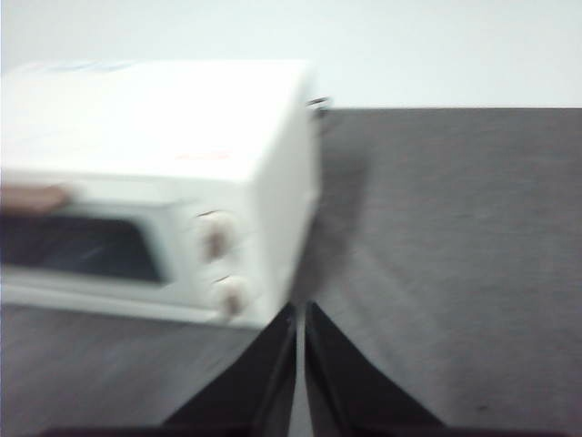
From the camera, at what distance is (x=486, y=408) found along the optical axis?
34.7cm

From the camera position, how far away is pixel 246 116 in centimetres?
34.9

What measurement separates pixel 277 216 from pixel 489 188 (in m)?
0.339

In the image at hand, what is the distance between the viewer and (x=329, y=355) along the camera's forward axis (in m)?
0.088

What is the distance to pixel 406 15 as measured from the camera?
0.641 meters

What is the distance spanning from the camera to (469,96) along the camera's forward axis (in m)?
0.704

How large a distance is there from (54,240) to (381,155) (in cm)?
45.4

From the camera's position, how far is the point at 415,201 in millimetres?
551

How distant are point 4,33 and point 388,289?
0.899 metres

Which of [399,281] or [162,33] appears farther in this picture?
[162,33]

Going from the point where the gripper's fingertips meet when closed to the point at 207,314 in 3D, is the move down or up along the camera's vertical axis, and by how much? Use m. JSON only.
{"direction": "down", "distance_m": 0.067}

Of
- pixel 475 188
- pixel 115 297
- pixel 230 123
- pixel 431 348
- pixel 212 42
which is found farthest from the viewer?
pixel 212 42

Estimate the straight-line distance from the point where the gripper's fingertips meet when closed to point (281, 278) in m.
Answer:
0.279

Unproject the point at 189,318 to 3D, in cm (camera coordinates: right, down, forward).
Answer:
(-11.1, 10.3, 41.8)

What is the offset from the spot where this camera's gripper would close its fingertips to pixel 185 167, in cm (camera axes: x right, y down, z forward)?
(-8.3, -6.6, 17.6)

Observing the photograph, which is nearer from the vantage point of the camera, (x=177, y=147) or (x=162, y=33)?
(x=177, y=147)

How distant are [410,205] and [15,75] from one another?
1.645ft

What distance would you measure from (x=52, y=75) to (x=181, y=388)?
36.3 centimetres

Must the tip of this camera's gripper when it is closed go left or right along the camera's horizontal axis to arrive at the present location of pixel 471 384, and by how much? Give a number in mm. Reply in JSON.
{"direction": "right", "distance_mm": 152}

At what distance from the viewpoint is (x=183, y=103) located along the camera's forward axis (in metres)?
0.378

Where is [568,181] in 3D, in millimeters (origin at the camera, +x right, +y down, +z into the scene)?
(363, -48, 553)

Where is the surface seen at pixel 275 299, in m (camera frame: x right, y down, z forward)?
(-0.021, 0.077, 0.384)

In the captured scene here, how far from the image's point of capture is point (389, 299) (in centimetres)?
43.7

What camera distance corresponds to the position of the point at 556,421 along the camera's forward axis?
333mm

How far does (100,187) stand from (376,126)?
501 millimetres

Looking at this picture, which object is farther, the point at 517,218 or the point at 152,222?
the point at 517,218

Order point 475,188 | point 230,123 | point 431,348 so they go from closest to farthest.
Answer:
point 230,123 → point 431,348 → point 475,188
